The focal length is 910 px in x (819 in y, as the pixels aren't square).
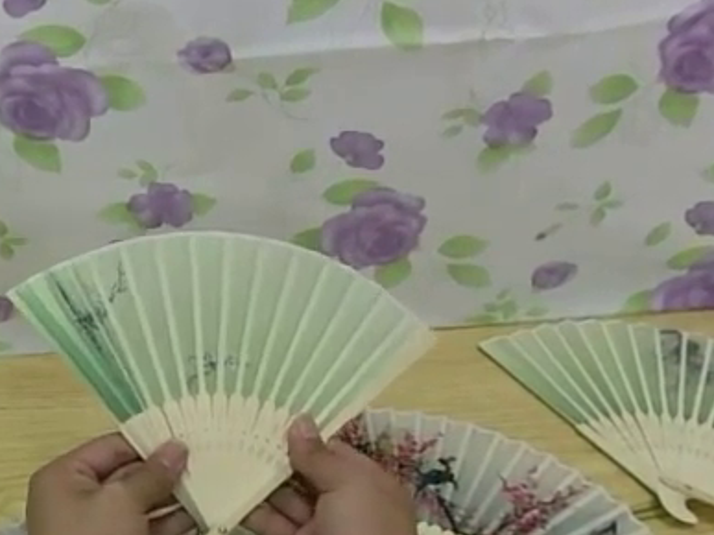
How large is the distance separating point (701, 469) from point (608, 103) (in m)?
0.293

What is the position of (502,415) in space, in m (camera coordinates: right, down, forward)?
(0.108, 0.127, 0.730)

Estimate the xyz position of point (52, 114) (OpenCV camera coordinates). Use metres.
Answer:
(-0.206, -0.116, 0.592)

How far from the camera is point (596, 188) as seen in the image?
72.6cm

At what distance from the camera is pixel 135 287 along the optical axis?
19.88 inches

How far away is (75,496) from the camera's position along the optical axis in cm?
45.7

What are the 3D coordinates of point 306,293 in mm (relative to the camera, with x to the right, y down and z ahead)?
(-32, 18, 559)

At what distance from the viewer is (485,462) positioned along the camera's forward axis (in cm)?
68.4

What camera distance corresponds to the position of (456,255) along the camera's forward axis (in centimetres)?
74.5

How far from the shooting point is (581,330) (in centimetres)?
80.6

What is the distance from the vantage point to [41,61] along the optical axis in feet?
1.849

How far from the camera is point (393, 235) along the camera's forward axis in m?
0.725

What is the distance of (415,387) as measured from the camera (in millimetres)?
753
